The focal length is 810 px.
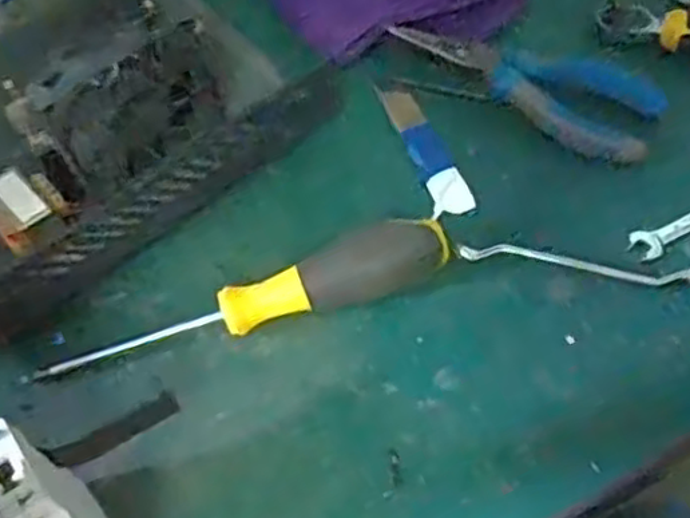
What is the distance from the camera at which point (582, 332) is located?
384 mm

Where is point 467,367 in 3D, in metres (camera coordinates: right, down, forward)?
(0.059, 0.052, 0.382)

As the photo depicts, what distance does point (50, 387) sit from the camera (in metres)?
0.402

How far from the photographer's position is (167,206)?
0.428 metres

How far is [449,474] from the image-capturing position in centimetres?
35.7

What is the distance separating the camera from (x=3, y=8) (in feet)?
1.580

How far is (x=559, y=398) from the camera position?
37.0 centimetres

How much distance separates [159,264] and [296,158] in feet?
0.304

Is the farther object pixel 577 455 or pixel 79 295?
pixel 79 295

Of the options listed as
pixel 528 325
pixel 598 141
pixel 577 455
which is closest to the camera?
pixel 577 455

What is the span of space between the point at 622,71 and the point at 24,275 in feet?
1.110

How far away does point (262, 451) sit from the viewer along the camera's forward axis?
37.3 cm

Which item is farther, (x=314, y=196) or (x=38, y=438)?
(x=314, y=196)

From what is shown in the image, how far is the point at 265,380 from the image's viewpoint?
0.391 metres

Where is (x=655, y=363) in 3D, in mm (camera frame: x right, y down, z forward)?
(147, 50, 371)

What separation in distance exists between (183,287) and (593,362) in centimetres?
20.7

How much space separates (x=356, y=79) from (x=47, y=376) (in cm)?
23.5

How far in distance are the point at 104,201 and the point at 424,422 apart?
19.3 centimetres

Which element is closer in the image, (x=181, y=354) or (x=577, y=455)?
(x=577, y=455)

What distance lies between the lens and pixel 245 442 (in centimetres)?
37.6

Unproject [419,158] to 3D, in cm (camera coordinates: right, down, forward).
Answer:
(4.2, -5.4, 45.3)

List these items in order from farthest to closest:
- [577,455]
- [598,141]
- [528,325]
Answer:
[598,141]
[528,325]
[577,455]

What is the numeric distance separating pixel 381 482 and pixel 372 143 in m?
0.192
